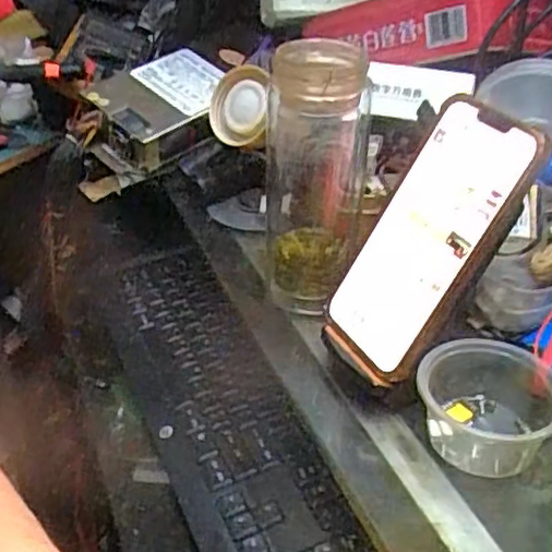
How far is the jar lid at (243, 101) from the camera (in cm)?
57.5
